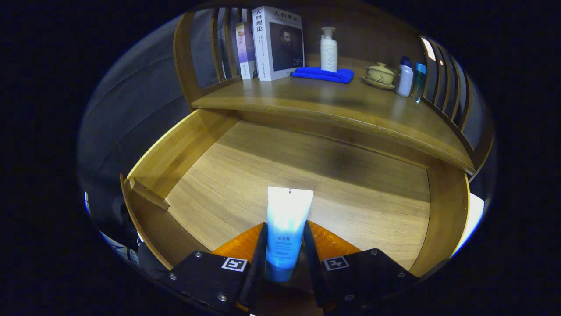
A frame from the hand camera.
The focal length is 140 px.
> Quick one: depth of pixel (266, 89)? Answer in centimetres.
22.2 cm
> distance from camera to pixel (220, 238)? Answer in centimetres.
15.9 cm
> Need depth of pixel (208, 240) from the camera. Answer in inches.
6.1 in
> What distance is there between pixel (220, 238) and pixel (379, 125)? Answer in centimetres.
25.5 cm
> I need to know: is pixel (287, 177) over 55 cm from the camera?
No
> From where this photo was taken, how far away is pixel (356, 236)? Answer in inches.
5.9 in
